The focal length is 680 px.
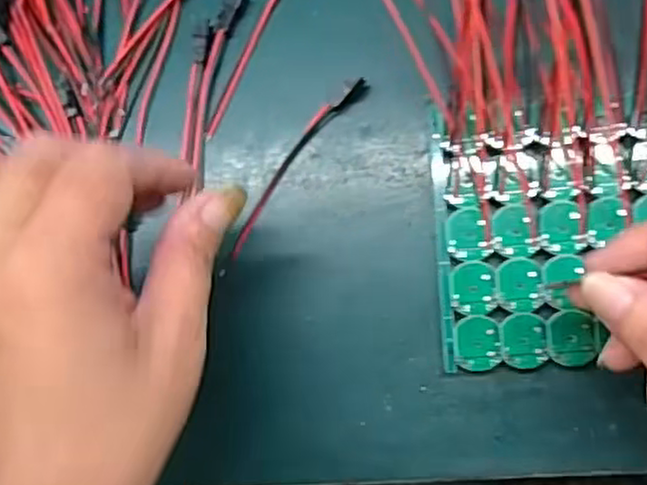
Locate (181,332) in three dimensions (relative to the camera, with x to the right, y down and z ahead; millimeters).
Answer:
(-43, 28, 215)

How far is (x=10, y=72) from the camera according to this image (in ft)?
1.060

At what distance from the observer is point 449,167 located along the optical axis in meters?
0.276

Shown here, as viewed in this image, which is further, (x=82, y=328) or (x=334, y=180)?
(x=334, y=180)

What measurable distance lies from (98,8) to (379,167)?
0.149 m

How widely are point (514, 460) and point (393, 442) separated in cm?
5.0

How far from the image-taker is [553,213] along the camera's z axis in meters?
0.267

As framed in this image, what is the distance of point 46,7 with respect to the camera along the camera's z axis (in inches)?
12.53

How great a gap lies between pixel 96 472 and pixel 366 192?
0.153 metres

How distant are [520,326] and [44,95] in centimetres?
23.0

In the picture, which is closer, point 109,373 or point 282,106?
point 109,373

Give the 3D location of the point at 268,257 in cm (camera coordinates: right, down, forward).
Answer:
(-2.3, 0.6, 29.2)

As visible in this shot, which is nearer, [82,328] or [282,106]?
[82,328]

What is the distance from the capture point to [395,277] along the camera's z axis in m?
0.284

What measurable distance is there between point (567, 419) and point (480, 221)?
8.7 centimetres

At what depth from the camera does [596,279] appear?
205mm

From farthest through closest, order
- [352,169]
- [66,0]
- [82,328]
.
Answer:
[66,0] → [352,169] → [82,328]

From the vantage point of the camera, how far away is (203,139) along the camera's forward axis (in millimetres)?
306

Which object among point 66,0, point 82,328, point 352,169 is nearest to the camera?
point 82,328

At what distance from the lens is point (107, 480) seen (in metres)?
0.197

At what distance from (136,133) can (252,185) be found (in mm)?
58

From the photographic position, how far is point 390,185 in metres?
0.289

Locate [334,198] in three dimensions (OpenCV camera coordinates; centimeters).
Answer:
(0.5, -1.8, 29.3)
